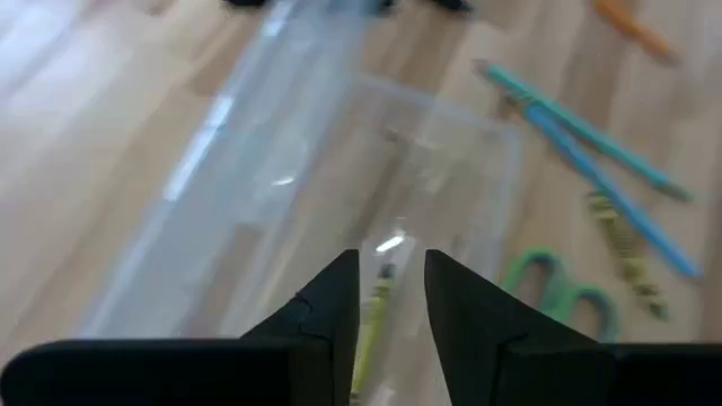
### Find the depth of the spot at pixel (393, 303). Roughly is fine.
23 centimetres

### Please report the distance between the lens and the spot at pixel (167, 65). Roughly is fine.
27 centimetres

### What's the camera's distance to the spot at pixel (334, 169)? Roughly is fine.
25 centimetres

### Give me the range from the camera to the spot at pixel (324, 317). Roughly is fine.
7 centimetres

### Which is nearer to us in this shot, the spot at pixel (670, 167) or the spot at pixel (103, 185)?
the spot at pixel (103, 185)

